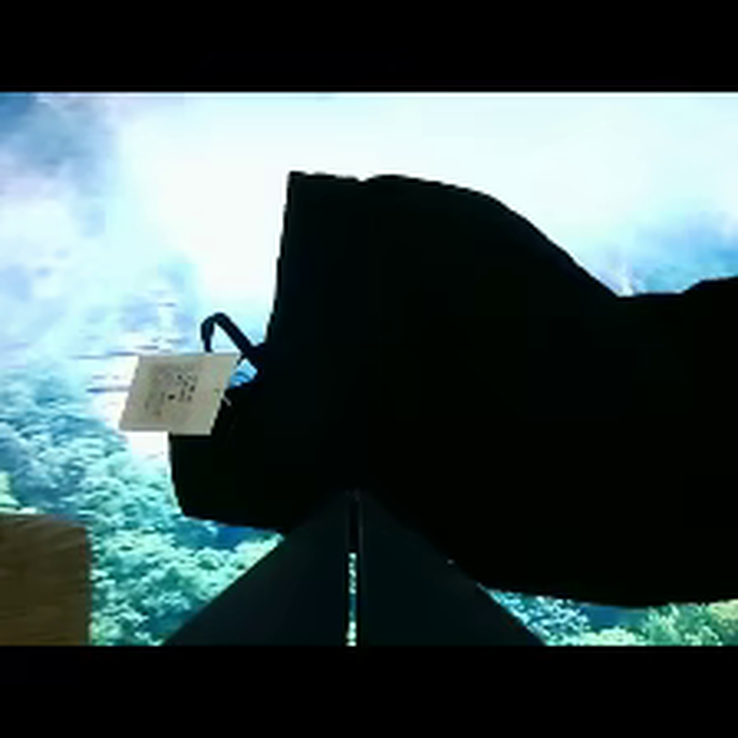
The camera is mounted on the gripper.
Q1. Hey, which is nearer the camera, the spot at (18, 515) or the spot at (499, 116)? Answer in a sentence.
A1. Of the spot at (18, 515) and the spot at (499, 116), nearest the camera position is the spot at (18, 515).

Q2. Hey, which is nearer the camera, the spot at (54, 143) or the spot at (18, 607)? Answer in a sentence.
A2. Of the spot at (54, 143) and the spot at (18, 607), nearest the camera position is the spot at (18, 607).

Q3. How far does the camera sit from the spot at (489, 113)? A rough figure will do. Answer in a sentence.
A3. From where the picture was taken, the spot at (489, 113) is about 52 centimetres away.

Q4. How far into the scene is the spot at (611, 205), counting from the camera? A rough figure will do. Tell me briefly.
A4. The spot at (611, 205) is at a depth of 50 centimetres.

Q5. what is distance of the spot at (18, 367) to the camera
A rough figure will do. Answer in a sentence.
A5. The estimated depth of the spot at (18, 367) from the camera is 49 centimetres.

